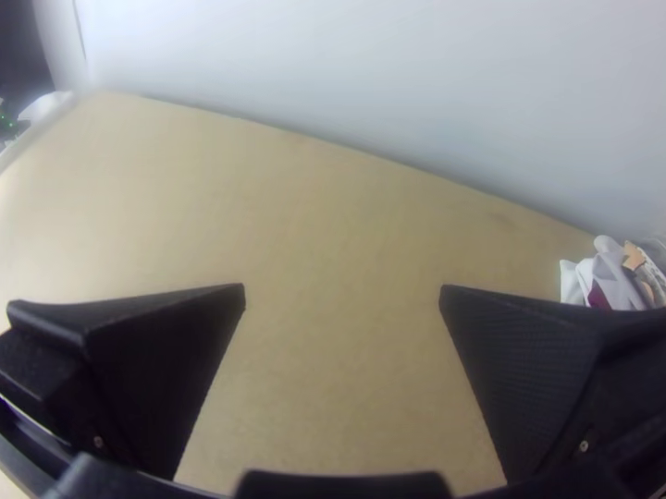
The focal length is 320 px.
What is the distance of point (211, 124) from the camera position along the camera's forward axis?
1.488ft

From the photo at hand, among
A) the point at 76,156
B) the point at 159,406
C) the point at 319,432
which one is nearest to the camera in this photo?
the point at 159,406

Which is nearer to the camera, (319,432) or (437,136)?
(319,432)

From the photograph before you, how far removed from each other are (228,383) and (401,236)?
229 millimetres

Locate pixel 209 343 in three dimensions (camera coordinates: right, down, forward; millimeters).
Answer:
(-36, 28, 86)

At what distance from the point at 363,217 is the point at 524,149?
0.961 feet

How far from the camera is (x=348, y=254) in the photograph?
0.325m

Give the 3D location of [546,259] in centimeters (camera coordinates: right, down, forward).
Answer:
(25.9, 1.9, 32.6)

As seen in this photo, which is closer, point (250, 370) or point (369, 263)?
point (250, 370)

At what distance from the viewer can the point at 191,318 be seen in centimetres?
7.7

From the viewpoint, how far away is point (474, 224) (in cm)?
35.6

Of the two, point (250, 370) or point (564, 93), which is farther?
point (564, 93)

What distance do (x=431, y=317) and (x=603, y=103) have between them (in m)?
0.395

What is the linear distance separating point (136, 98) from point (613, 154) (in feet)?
2.926

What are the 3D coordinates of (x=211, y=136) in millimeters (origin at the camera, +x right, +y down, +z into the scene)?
(-186, -166, 433)

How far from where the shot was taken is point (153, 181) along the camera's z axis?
373 millimetres

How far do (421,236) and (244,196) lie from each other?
0.687ft

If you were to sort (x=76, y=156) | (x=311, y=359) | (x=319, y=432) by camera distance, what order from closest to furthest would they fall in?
(x=319, y=432), (x=311, y=359), (x=76, y=156)

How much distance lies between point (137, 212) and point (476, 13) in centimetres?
50.9

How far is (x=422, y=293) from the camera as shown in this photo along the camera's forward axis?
0.302 meters

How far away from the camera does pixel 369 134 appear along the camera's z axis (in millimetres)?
519

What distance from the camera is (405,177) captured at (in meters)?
0.397

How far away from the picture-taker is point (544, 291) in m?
0.300
